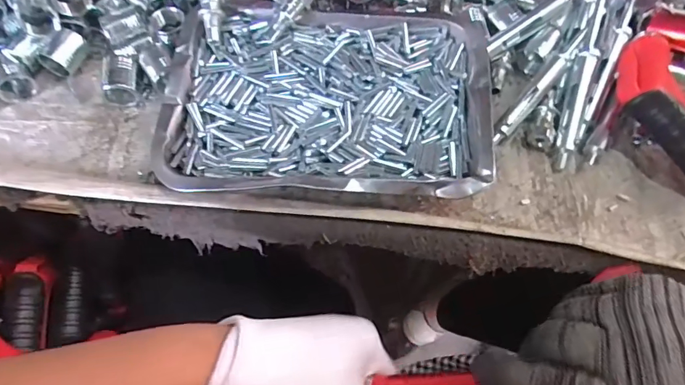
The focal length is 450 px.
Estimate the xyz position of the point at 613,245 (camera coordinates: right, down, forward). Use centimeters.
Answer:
(20.8, 4.1, 33.5)

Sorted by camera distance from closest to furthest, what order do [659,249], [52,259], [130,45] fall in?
[659,249] < [130,45] < [52,259]

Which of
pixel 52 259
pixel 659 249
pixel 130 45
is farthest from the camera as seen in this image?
pixel 52 259

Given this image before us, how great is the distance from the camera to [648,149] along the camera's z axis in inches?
14.77

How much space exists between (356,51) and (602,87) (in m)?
0.21

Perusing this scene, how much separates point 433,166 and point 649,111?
0.17 meters

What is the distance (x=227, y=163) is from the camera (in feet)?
1.15

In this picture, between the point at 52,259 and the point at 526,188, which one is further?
the point at 52,259

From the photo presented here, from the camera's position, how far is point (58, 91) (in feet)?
1.30

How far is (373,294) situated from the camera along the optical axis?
831 mm

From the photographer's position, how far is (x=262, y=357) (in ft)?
0.72

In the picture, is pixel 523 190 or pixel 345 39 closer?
pixel 523 190

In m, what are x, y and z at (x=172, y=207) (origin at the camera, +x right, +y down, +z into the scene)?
(-0.131, 0.012, 0.350)

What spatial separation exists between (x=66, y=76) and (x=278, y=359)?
0.32 m

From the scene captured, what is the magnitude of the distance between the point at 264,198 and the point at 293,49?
13.6 cm

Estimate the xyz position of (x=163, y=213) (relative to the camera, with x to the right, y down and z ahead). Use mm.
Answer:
(-139, 17, 353)

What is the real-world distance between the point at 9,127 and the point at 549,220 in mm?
446

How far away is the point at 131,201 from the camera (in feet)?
1.14

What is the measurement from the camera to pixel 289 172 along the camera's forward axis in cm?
34.9

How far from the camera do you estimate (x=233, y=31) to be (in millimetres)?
387

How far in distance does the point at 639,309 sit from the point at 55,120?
43.3 centimetres

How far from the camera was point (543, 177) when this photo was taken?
360 millimetres
